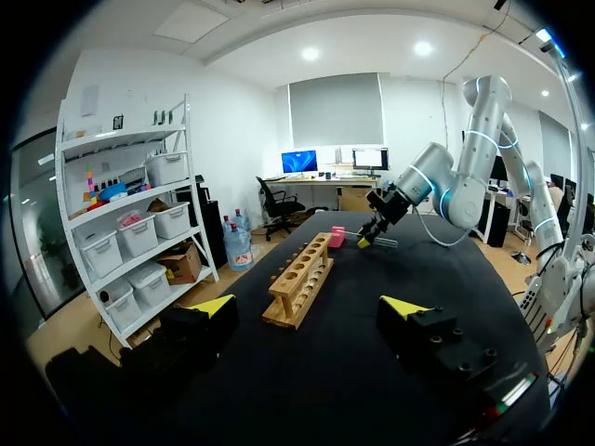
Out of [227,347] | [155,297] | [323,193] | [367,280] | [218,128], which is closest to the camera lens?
[227,347]

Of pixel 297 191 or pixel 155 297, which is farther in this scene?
pixel 297 191

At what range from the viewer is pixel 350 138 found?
264.8 centimetres

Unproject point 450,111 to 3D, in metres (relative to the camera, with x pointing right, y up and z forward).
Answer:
(2.069, 1.673, 1.872)

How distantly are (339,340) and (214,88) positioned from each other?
2779 millimetres

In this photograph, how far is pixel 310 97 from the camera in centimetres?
259.8

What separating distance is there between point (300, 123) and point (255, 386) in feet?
10.692

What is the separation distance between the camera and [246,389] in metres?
0.185

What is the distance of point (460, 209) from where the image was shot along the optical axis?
1.259 feet

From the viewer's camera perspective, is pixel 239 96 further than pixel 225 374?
Yes

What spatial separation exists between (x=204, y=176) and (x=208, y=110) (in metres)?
0.850

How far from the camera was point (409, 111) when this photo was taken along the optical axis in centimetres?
215.1

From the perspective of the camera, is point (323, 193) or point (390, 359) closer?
point (390, 359)

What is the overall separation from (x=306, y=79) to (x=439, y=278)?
125.45 inches

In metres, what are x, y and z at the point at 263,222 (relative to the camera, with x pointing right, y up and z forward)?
(-0.721, 0.077, 3.225)

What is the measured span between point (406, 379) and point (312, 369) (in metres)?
0.134

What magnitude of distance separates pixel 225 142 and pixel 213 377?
2.609m

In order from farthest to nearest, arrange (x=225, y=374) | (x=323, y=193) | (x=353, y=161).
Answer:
(x=323, y=193) → (x=353, y=161) → (x=225, y=374)

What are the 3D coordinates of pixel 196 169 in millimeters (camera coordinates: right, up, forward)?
(-1268, 664, 1935)

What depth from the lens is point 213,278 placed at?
1.783 m

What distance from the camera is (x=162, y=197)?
1.544 metres

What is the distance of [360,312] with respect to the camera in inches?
12.84

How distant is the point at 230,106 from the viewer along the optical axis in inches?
84.71
